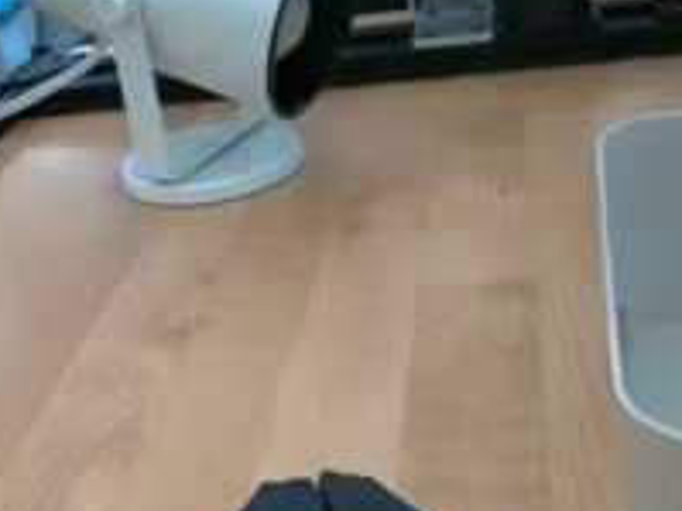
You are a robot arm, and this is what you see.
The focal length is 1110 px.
| point (29, 84) depth value | 77.4 centimeters |
| straight-line distance point (169, 46) to point (166, 22) | 1.3 centimeters |
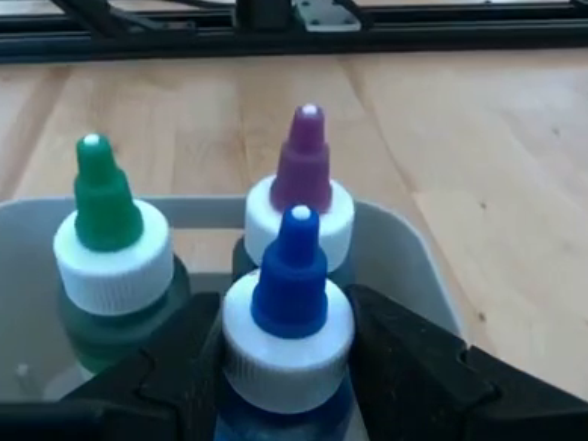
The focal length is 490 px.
| point (547, 24) depth value | 48.7 centimeters |
| straight-line distance point (235, 293) to point (300, 361) | 1.9 centimeters |
